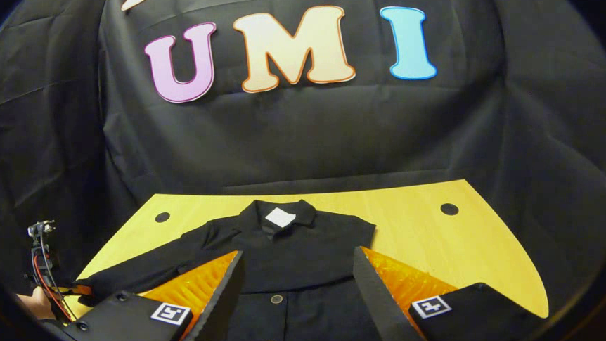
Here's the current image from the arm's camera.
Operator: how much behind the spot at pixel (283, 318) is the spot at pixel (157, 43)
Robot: Depth-wise, the spot at pixel (157, 43) exceeds the spot at pixel (283, 318) by 275 mm.
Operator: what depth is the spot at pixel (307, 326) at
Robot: The z-distance from the camera to the spot at pixel (307, 326) is 290 mm.
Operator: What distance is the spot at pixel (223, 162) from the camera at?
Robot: The camera's distance to the spot at pixel (223, 162) comes out to 809 mm.
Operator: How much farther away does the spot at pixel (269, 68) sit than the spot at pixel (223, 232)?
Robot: The additional distance from the camera to the spot at pixel (269, 68), beyond the spot at pixel (223, 232), is 120 mm.
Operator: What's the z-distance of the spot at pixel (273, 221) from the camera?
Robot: The spot at pixel (273, 221) has a depth from the camera of 562 mm.
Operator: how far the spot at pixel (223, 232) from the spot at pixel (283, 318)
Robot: The actual distance between the spot at pixel (223, 232) and the spot at pixel (283, 318) is close to 302 mm.
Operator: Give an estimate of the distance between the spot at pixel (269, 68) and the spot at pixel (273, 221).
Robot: Measured in 3D, the distance from the spot at pixel (269, 68) to the spot at pixel (273, 221) is 516 mm.
